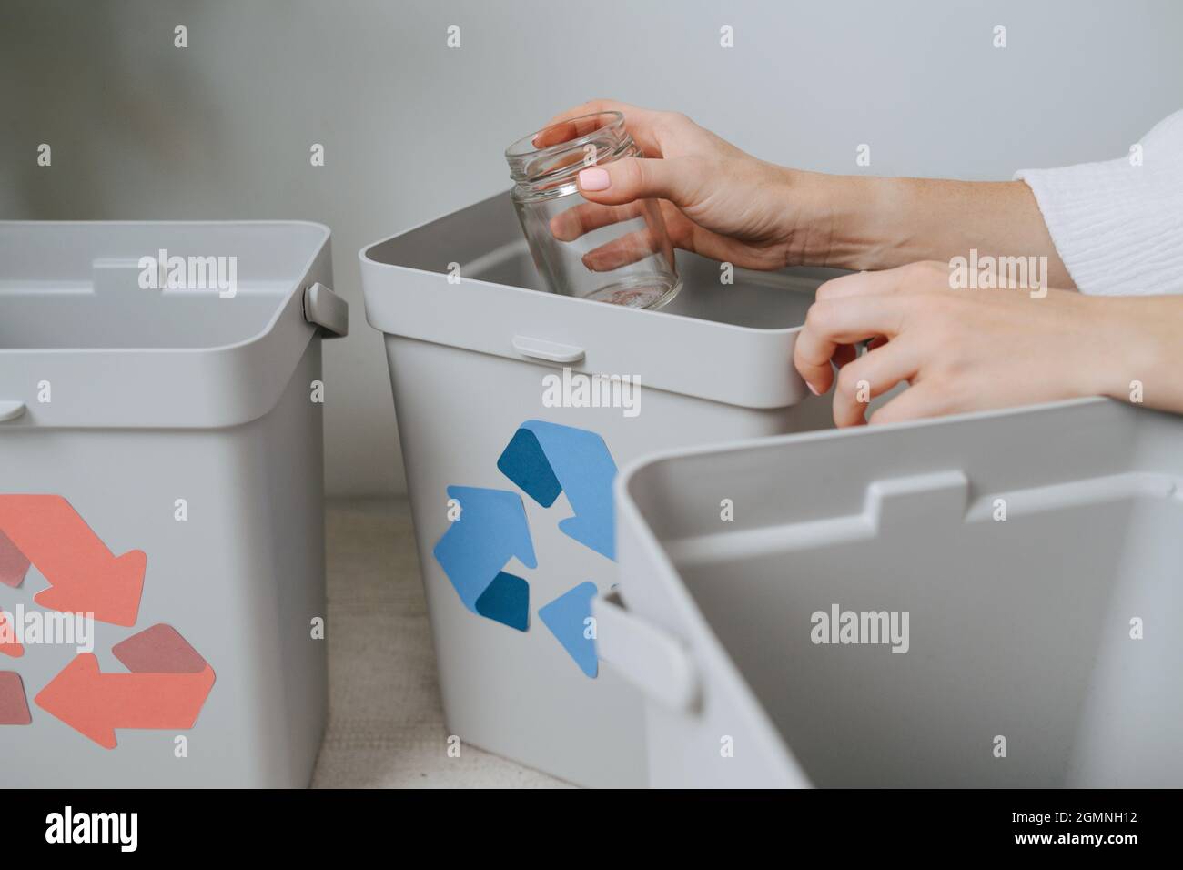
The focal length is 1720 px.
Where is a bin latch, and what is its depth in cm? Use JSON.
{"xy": [645, 654], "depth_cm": 62.1}
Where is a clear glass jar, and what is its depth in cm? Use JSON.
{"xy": [586, 225], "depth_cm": 91.7}
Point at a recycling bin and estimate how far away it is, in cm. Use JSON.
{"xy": [554, 459], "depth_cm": 90.0}
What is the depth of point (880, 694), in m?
0.73
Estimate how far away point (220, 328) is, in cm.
99.3
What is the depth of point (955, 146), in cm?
117.2
